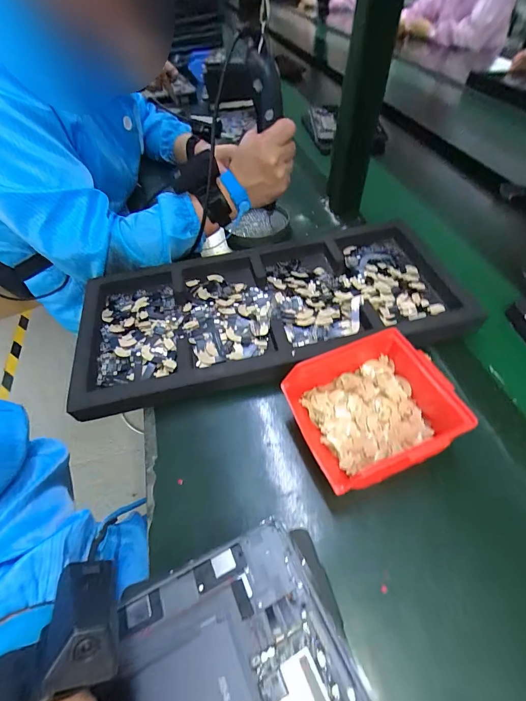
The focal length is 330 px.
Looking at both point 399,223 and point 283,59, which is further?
point 283,59

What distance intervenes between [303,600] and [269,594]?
0.025 m

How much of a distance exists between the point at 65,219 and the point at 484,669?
2.025 ft

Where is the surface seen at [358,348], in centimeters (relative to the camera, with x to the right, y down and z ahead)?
(10.0, -0.2, 34.6)

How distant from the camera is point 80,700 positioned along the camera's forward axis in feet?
0.573

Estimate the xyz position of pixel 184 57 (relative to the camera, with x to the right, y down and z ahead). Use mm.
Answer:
(-208, -775, 882)

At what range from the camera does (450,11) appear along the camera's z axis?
1302 millimetres

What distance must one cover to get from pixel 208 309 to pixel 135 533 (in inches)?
12.07

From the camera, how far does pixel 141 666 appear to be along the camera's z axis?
0.227 metres

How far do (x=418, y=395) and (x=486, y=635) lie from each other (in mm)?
196

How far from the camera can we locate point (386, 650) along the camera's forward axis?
252mm

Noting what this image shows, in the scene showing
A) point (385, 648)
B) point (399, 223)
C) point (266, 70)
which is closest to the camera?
point (385, 648)

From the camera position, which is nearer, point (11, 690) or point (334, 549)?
point (11, 690)

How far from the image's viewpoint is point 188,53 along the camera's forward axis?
866mm

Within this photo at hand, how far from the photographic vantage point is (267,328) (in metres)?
0.424

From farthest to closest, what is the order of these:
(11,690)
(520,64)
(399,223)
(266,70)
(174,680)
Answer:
1. (520,64)
2. (399,223)
3. (266,70)
4. (174,680)
5. (11,690)

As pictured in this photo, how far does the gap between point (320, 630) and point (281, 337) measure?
28.3 centimetres

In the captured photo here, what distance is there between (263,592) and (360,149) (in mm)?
536

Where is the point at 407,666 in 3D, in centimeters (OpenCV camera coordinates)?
(10.6, 23.2, 24.5)

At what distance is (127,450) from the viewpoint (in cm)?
109.1

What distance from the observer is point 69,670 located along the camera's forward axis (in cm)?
15.9

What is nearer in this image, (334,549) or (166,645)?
(166,645)

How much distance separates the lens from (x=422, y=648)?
0.252 metres
